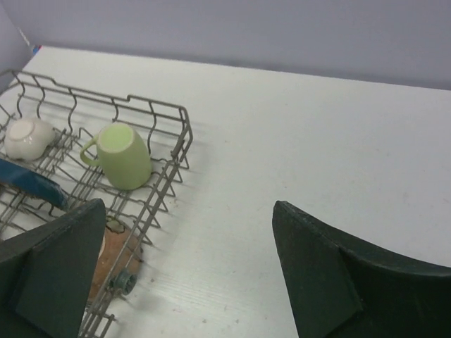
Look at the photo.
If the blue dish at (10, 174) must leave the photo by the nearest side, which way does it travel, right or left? left
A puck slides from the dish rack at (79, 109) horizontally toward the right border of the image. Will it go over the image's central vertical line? yes
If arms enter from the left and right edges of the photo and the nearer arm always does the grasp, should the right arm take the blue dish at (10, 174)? no
